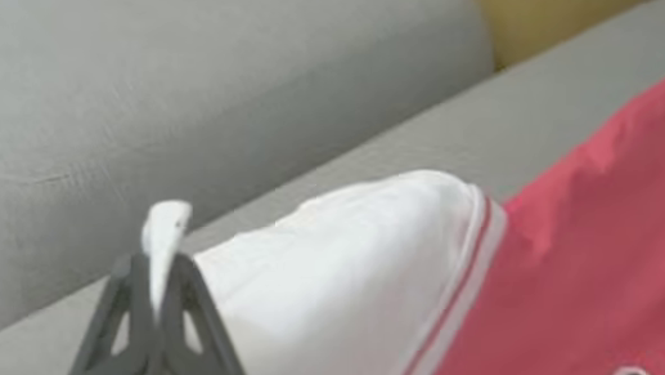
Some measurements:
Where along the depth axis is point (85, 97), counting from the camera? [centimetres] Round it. ~48 cm
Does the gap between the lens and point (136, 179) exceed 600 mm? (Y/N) N
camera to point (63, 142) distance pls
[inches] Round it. ~18 in
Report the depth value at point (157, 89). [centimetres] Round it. ~50 cm
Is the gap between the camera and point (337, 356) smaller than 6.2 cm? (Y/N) N
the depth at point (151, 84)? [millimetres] ~498 mm
